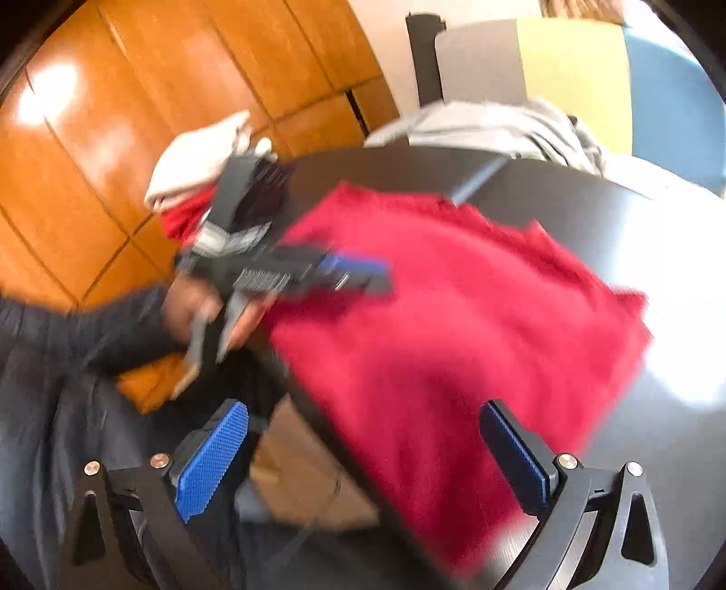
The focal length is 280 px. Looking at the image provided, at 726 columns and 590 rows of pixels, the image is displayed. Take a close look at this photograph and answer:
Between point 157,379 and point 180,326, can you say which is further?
point 157,379

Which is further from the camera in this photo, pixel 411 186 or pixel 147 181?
pixel 147 181

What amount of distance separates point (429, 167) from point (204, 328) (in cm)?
46.8

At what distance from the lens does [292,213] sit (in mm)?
537

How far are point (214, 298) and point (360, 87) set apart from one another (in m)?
1.544

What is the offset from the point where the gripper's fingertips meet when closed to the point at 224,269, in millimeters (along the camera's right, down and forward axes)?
(-100, -71, 52)

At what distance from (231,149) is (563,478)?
62.4cm

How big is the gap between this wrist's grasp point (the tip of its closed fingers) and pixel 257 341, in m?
0.255

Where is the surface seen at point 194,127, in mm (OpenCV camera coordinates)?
(-671, -759, 763)

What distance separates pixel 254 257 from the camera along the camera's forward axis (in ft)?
0.603

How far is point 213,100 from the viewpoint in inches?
29.56

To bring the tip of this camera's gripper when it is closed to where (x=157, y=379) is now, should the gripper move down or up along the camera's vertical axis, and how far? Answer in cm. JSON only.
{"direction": "down", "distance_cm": 23.7}

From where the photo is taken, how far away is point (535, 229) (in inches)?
9.16

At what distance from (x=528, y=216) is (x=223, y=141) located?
0.560 meters

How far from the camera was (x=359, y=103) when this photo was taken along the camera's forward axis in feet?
3.889

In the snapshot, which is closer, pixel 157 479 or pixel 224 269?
pixel 157 479

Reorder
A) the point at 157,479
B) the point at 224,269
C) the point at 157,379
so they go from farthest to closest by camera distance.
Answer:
the point at 157,379
the point at 224,269
the point at 157,479

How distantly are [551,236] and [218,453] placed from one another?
1.196ft

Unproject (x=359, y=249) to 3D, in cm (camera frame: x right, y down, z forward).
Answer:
(-0.3, -7.4, 29.8)

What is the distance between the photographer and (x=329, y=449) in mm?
220

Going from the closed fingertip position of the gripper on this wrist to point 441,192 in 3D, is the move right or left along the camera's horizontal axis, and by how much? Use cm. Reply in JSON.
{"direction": "right", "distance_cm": 12.3}

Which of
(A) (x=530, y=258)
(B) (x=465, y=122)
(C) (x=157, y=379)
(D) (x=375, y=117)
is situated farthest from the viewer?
(D) (x=375, y=117)

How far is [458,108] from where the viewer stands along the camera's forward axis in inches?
28.00

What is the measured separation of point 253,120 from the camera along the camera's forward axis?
0.916 meters

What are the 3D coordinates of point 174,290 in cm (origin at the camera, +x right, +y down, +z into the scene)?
(-18.2, -2.6, 22.5)

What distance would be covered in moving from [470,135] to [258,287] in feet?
2.543

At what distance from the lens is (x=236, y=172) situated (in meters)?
0.195
